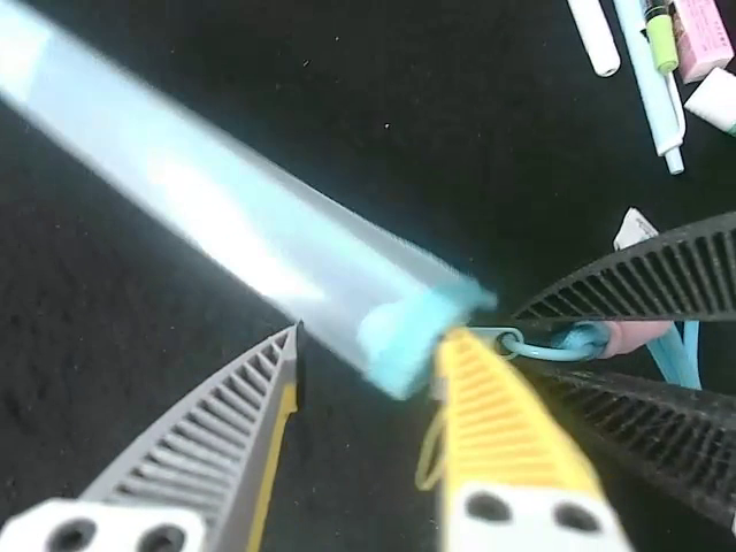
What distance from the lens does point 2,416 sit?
32.9cm

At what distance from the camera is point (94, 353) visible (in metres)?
0.322

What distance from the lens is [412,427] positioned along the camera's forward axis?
0.841ft

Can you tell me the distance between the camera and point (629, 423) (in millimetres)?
177

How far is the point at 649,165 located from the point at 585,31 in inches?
3.59

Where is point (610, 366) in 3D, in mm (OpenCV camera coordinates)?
(110, 39, 238)

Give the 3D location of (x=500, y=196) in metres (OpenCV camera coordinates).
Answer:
(0.072, -0.045, 0.282)

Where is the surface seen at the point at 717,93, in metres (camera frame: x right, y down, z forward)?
(0.172, -0.092, 0.255)

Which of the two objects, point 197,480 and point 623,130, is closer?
point 197,480

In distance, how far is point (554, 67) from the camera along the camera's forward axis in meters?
0.303

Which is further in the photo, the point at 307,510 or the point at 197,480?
the point at 307,510

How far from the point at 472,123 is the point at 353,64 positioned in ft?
0.303

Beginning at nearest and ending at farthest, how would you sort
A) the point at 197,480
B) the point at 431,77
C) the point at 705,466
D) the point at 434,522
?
the point at 197,480, the point at 705,466, the point at 434,522, the point at 431,77

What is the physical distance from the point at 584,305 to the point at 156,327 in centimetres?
24.2

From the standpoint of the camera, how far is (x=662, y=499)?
0.210 m

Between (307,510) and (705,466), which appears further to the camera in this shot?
(307,510)

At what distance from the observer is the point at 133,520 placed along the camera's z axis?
0.235ft

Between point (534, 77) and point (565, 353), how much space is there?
18.7 cm

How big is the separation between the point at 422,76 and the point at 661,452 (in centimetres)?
25.1

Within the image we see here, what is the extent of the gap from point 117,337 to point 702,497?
0.304m

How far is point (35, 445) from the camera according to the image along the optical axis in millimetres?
317

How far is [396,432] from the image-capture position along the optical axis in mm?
259

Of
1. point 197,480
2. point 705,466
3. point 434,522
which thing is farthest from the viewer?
point 434,522
